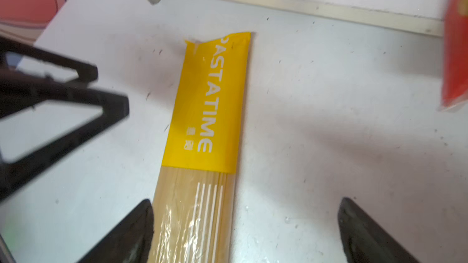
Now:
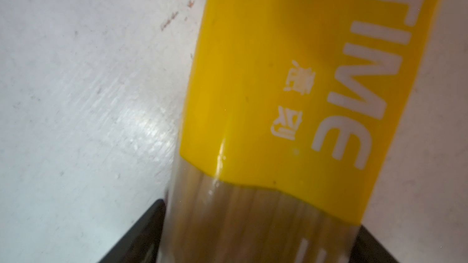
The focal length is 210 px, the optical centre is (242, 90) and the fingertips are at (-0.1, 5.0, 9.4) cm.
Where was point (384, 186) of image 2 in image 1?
[253, 173]
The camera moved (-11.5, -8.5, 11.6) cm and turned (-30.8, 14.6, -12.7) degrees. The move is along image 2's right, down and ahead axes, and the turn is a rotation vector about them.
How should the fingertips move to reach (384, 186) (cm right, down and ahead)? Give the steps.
Match in image 1: (253, 173)
Lens distortion: small
Corrected for the turn = (253, 173) rotated by (30.8, -14.6, 12.7) degrees = (193, 51)
Shift in x = 193 − 384 = -191 px
Pixels from centre = 193 − 242 = -49 px
Depth = (focal length × move right − pixels from centre × move ahead) ÷ shift = (210 × (-11.5) − (-49) × 11.6) ÷ (-191) = (-2415 − (-568.4)) ÷ (-191) = -1846.6 ÷ (-191) = 9.7 cm
Right of the camera ≈ 6.6 cm
Down from the camera ≈ 4.2 cm
Offset = (right, down, depth) − fingertips = (6.6, 4.2, 9.7) − (-0.1, 5.0, 9.4) = (6.7, -0.8, 0.3) cm
Would closing now pinch that exact spot? no
